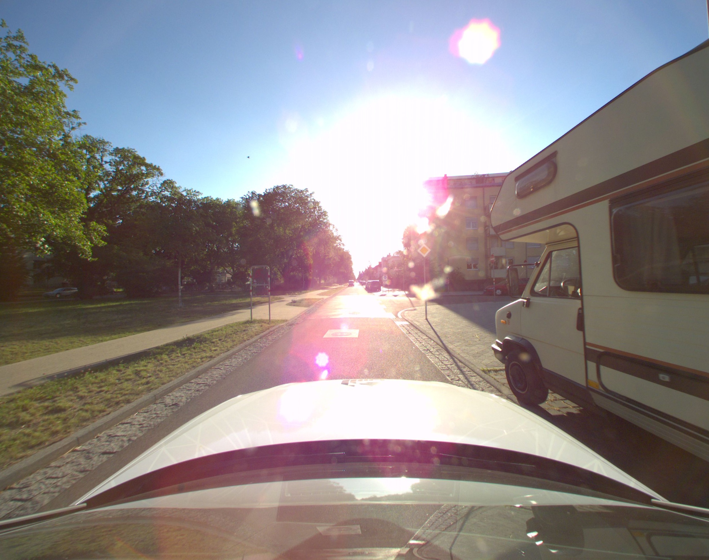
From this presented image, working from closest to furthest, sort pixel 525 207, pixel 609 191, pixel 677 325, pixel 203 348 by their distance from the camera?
pixel 677 325 → pixel 609 191 → pixel 525 207 → pixel 203 348

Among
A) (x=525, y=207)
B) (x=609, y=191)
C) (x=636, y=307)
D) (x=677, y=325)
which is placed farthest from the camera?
(x=525, y=207)

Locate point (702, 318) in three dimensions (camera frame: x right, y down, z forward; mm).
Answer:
(1861, 217, 1437)

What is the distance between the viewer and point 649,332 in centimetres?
171

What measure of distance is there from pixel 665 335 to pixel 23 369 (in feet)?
27.7

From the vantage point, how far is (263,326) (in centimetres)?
929

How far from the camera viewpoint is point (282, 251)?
33.0 m

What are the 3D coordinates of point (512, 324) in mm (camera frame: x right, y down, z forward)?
(1981, 583, 3431)

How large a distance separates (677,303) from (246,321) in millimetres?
10849

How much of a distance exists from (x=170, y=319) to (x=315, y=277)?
165 feet

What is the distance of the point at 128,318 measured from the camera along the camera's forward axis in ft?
32.9

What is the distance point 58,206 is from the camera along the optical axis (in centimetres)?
1776

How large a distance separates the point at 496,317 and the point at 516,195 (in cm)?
171

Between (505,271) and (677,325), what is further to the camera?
(505,271)

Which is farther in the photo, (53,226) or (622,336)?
(53,226)

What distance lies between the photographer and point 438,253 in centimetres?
3594

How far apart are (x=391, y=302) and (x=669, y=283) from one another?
1689 cm

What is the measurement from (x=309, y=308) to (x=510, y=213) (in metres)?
14.0

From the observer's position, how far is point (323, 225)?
109 ft

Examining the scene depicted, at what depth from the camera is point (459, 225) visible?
35.4 metres

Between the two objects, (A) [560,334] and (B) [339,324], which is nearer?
(A) [560,334]

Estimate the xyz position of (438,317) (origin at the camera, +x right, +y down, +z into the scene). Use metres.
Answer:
(3.18, 1.58, 10.74)

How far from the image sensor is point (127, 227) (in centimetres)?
3726
